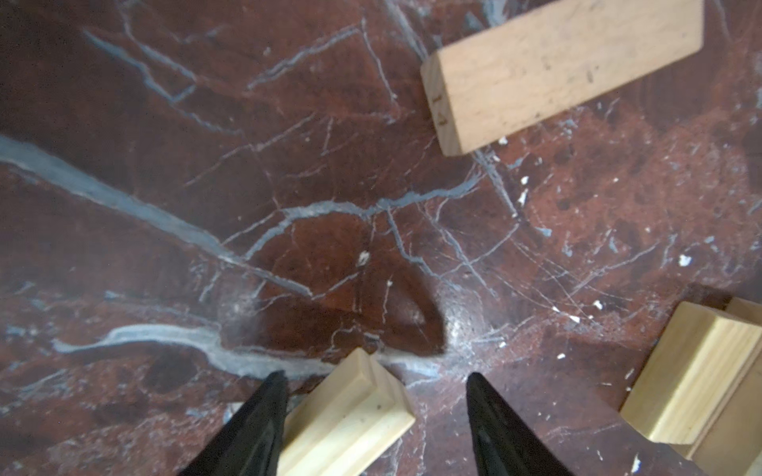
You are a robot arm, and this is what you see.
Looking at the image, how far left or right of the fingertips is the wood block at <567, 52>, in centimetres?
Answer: right by 5.0
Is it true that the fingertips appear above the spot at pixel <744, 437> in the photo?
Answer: yes
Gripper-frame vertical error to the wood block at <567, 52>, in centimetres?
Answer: up by 9.7
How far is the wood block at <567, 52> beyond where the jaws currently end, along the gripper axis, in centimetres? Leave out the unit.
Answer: 2.1
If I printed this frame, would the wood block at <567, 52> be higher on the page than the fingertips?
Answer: yes
